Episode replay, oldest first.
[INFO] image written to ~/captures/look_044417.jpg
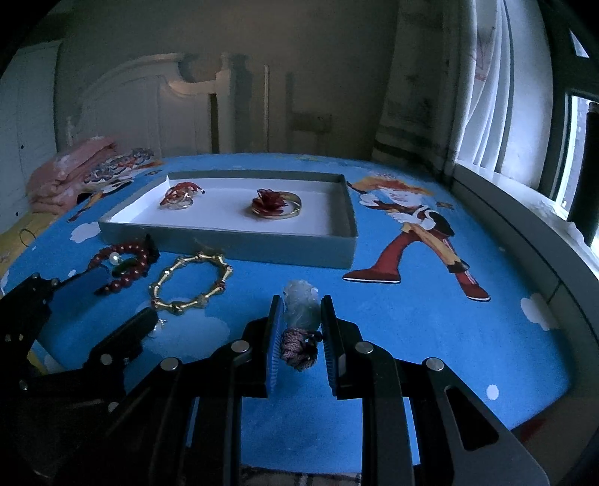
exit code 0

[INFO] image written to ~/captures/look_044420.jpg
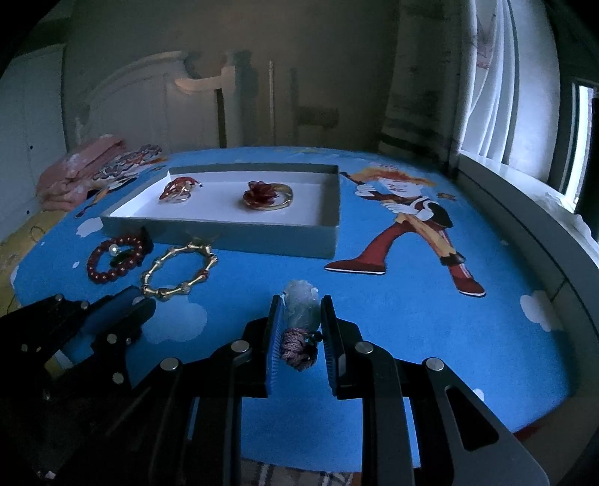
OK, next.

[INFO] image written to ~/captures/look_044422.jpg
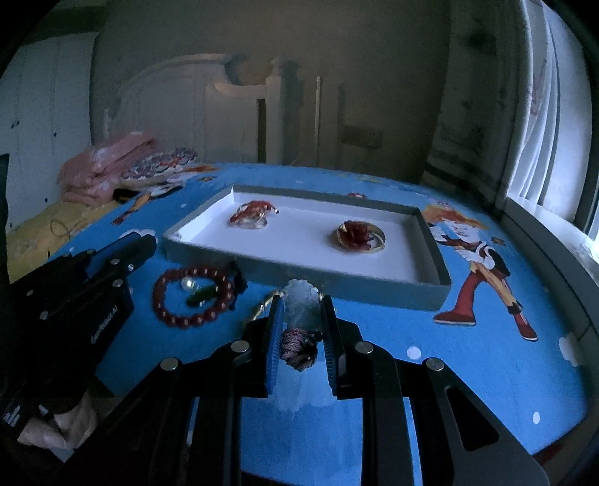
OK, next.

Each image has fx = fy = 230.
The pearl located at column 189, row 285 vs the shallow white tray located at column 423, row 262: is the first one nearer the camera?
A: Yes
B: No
A
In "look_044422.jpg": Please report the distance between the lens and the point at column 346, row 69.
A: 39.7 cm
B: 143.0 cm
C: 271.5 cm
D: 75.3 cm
D
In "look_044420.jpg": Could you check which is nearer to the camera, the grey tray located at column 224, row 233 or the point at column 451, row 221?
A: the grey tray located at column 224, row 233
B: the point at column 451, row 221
A
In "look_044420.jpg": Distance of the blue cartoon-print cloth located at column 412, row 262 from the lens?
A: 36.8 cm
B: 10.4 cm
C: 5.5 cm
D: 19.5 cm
D
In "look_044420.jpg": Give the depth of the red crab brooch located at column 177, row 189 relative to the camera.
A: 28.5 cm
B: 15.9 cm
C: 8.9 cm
A
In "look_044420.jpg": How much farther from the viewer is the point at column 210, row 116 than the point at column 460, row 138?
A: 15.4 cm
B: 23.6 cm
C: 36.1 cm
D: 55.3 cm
D
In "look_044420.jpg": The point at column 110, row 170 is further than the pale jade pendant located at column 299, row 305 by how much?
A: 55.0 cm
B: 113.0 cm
A
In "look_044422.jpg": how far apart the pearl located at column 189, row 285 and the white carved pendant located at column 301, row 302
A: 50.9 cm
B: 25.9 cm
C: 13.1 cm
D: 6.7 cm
C
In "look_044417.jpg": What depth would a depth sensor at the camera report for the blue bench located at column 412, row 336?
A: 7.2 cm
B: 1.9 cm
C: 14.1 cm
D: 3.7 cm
C
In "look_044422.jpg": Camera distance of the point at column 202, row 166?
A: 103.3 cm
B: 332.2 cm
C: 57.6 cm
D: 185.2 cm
C
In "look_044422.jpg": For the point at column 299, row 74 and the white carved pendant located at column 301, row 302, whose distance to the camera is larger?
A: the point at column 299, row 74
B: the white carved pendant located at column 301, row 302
A
